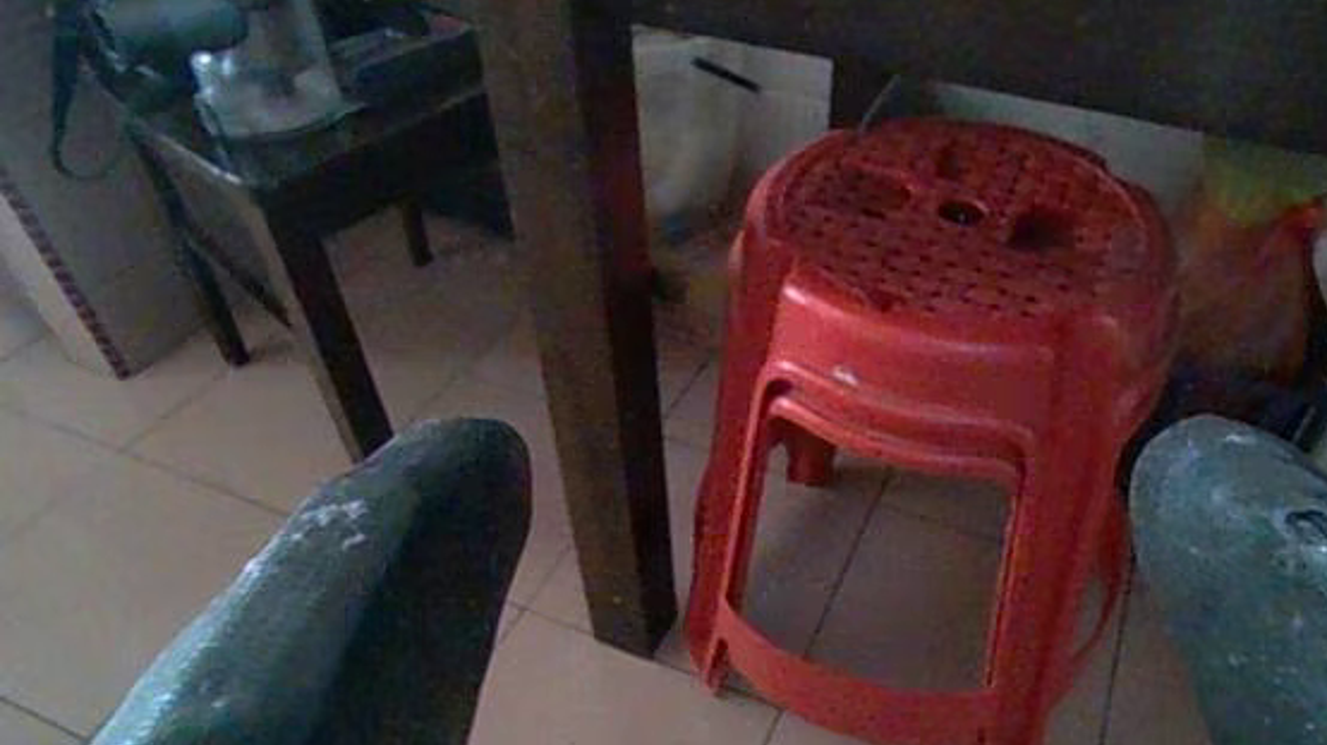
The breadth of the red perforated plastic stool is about 0.273m.
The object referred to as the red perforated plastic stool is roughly 0.492m long.
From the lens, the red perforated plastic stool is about 0.577m away.
